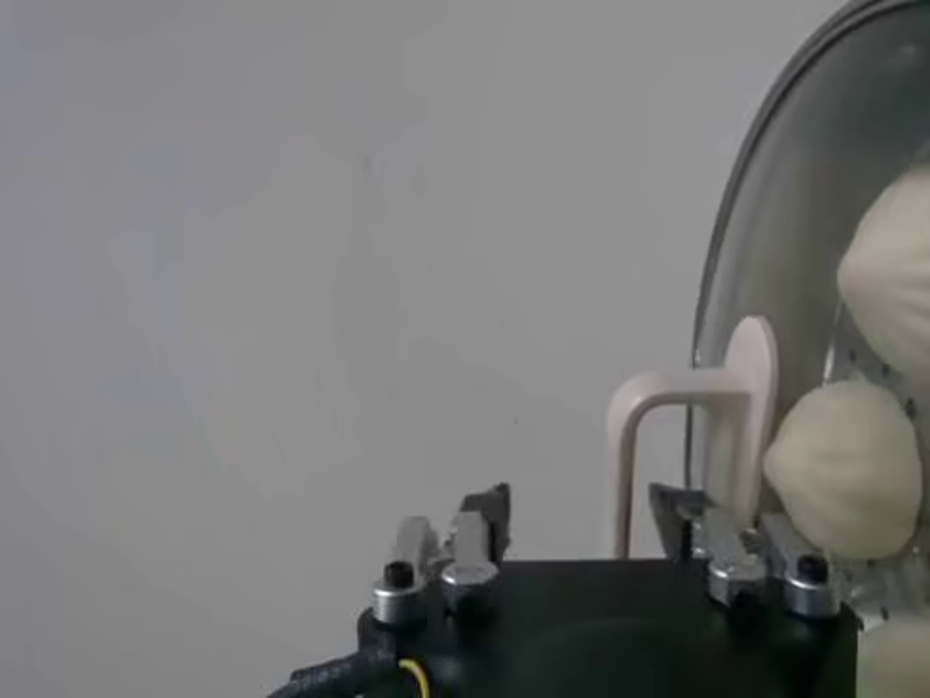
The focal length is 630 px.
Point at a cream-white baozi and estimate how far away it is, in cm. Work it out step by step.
Location: (841, 459)
Endpoints: (807, 394), (896, 551)
Size in pixels = √((896 - 807)² + (551 - 394)²) = 180 px
Actual size ≈ 7.2 cm
Depth = focal length × actual size / size in pixels = 630 × 7.2 / 180 = 25.2 cm
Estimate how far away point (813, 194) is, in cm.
25.9
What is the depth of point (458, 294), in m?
0.564
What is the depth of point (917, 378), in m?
0.207
